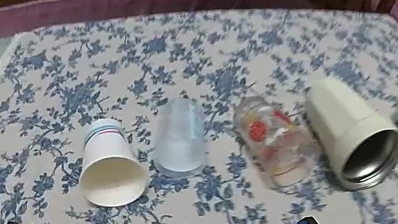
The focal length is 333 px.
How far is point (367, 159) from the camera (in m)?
0.35
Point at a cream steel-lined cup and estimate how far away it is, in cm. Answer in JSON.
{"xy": [351, 129], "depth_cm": 31.5}
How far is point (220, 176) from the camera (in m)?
0.38
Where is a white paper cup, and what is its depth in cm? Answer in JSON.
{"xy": [111, 167], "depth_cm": 33.2}
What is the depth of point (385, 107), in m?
0.45
